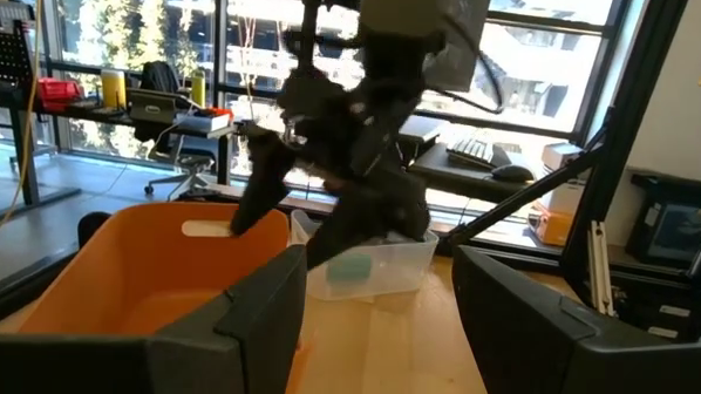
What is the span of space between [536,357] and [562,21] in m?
3.705

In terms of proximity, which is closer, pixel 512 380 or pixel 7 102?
pixel 512 380

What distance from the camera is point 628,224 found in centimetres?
317.9

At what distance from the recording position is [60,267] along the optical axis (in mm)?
460

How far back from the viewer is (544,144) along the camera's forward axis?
3.317m

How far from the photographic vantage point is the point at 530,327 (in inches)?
2.68

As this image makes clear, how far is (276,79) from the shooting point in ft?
10.610

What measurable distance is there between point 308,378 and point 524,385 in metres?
0.360

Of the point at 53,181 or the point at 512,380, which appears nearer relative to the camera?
the point at 512,380

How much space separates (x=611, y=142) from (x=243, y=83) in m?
3.115

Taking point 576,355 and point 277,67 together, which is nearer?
point 576,355

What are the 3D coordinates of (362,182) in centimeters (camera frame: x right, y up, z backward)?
(0.9, 1.1, -28.8)

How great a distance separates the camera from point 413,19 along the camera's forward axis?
0.904ft

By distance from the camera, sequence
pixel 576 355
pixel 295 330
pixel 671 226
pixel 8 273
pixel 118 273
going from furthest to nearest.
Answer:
pixel 671 226
pixel 8 273
pixel 118 273
pixel 295 330
pixel 576 355

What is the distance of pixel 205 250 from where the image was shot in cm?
46.8

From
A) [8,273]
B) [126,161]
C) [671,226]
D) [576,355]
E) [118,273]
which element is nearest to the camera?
[576,355]

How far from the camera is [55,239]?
221.4 cm

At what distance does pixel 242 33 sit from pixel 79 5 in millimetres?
1433

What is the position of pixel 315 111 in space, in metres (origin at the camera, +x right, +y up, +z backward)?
(-0.026, 0.064, -0.285)

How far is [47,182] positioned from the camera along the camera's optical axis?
3.003 meters

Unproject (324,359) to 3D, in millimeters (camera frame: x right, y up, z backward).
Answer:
(-29, -179, -415)

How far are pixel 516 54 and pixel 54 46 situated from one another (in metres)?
3.996

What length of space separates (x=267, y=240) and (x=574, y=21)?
11.532 feet
